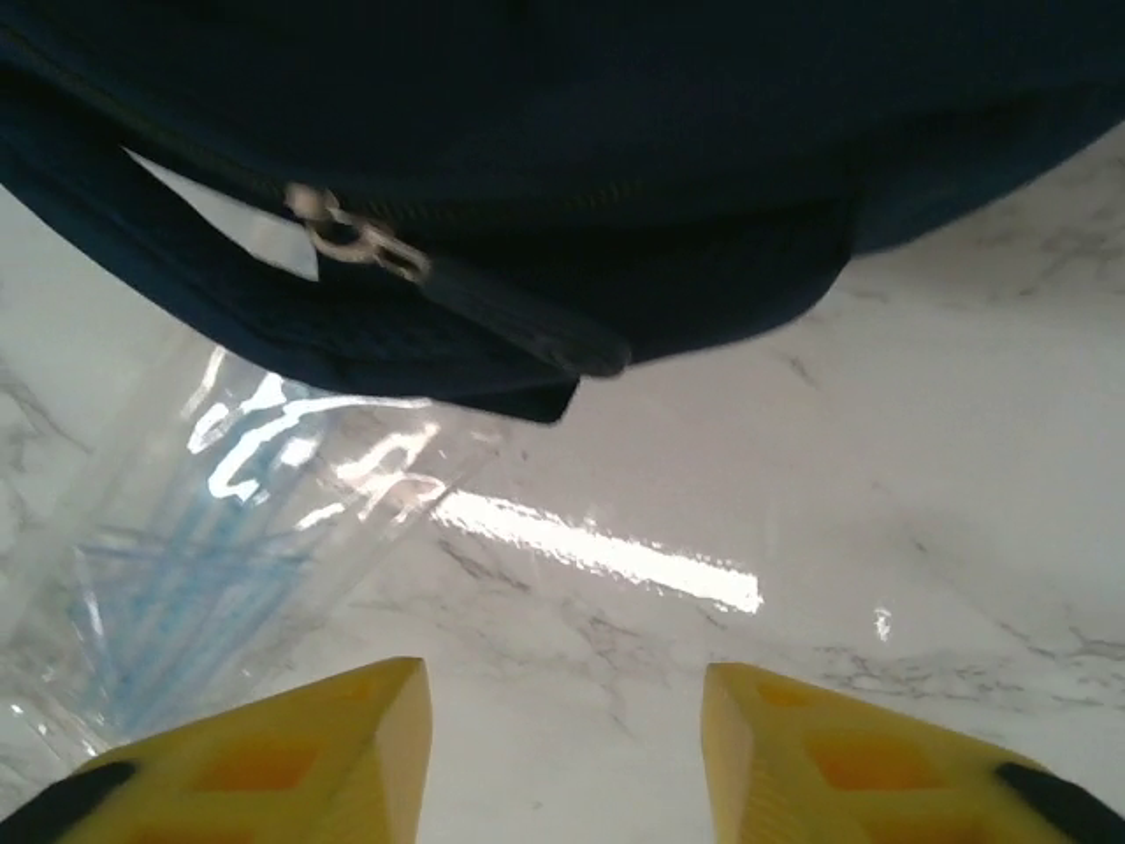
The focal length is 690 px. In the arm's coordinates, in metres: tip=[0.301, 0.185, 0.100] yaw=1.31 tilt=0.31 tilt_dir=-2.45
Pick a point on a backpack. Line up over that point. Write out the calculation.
Backpack: pixel (549, 194)
Going straight down, the gripper lands at: (656, 471)
Offset right in the picture: about -0.007 m
Offset up in the picture: about 0.064 m
Picture right, in the arm's axes = (cos(yaw), sin(yaw)) = (cos(1.31), sin(1.31)) = (0.258, 0.966)
Picture up, in the arm's axes = (-sin(yaw), cos(yaw)) = (-0.966, 0.258)
Move = offset right * picture right + offset up * picture up = -0.007 * (0.258, 0.966) + 0.064 * (-0.966, 0.258) = (-0.064, 0.010) m
New position = tip + move = (0.301, 0.185) + (-0.064, 0.010) = (0.237, 0.195) m
Distance to move = sqrt((-0.064)^2 + 0.010^2) = 0.065 m
Already lined up (within 0.02 m)? 0.065 >= 0.02, so no
